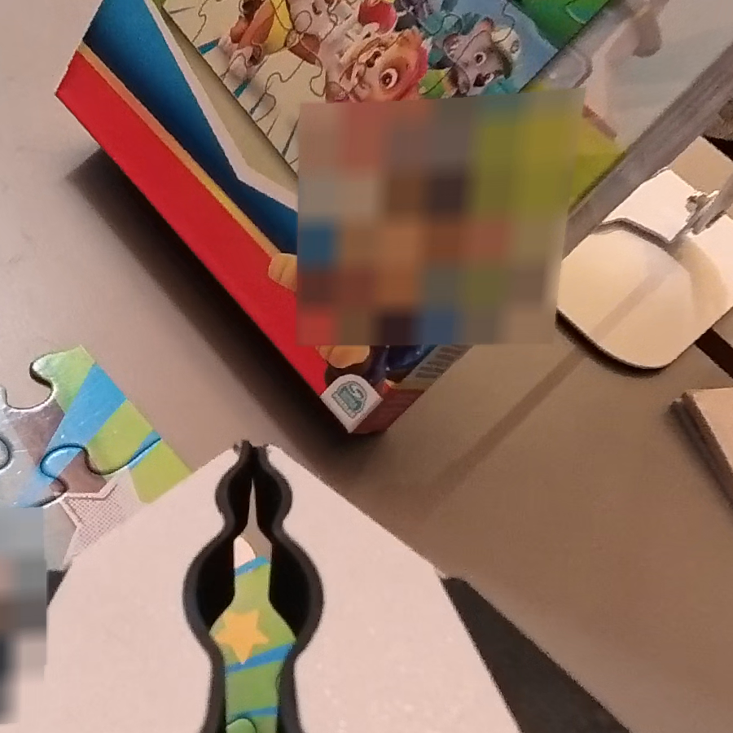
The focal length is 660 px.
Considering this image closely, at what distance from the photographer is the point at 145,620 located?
77mm

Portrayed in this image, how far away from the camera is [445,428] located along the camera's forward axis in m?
0.264

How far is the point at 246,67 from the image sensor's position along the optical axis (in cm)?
23.7

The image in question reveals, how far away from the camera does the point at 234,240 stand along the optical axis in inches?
9.26

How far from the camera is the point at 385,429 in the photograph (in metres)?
0.249

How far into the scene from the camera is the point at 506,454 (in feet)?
0.879

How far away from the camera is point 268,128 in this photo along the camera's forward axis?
233 millimetres

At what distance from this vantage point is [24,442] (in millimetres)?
193

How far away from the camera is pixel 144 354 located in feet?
0.762
